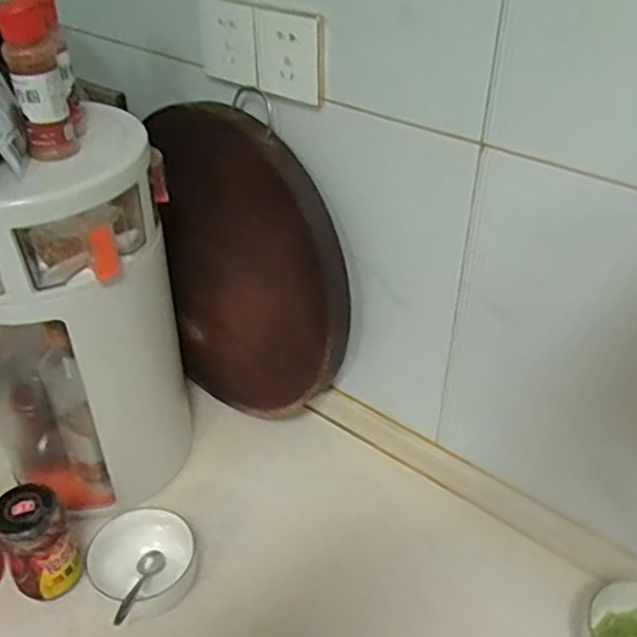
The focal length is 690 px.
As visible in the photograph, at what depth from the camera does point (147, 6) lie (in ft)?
3.524

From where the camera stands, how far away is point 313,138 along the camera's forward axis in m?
0.699

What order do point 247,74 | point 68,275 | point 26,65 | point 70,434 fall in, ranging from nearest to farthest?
1. point 26,65
2. point 68,275
3. point 247,74
4. point 70,434

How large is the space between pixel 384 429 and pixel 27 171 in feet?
1.621

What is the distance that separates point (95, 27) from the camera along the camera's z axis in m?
1.016

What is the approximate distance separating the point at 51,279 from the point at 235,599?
37.8cm

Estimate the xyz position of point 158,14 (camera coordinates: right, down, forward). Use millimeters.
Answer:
(-251, -479, 1096)

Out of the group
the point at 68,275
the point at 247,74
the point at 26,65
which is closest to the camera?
the point at 26,65

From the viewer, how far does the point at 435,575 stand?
73.7cm

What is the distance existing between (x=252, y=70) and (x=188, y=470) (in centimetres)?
47.0

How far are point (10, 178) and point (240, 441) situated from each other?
1.388 ft

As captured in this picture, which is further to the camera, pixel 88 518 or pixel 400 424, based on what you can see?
pixel 400 424

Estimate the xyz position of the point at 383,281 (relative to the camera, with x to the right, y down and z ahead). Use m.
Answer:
(0.072, -0.041, 0.778)

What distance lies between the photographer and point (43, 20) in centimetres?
57.2

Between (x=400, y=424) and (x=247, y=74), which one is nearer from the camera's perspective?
(x=247, y=74)

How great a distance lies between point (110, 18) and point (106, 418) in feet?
2.092

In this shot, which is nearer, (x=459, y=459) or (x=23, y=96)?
(x=23, y=96)

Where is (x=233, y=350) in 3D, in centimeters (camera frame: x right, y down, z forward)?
(-11.1, 4.2, 89.7)

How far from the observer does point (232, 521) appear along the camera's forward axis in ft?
2.572

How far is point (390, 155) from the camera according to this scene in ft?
2.299

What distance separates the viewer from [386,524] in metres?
0.780

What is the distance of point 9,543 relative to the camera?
24.89 inches

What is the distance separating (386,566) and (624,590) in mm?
239
